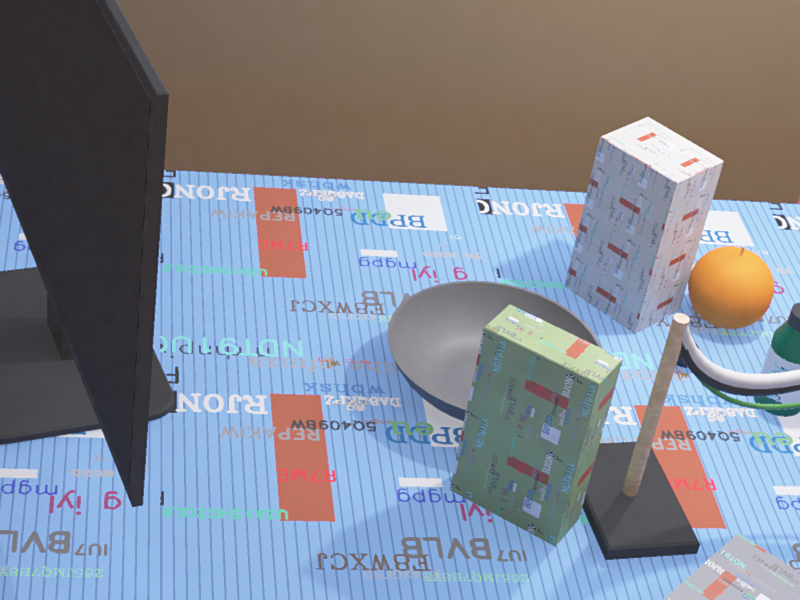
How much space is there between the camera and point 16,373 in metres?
1.365

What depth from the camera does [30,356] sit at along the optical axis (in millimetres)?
1384

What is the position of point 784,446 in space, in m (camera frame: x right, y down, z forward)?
(0.336, 0.128, 1.442)

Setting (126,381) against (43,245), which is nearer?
(126,381)

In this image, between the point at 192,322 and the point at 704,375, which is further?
the point at 192,322

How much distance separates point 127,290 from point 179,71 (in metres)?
0.686

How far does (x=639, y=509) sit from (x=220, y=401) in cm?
35.8

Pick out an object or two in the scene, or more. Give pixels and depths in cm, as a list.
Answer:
- box (533,423): 125.5 cm

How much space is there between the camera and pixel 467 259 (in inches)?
63.28

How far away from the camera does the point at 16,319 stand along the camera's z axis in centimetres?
142.1

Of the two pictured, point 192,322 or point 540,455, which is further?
point 192,322

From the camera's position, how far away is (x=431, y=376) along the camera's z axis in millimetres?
1445

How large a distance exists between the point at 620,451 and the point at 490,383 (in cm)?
18.0

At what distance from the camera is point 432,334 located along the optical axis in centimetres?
147.4

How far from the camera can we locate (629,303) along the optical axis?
60.49 inches

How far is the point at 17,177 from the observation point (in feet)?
4.626

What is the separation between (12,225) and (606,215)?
554mm

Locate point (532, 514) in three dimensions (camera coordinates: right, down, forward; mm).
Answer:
(104, 169, 1298)
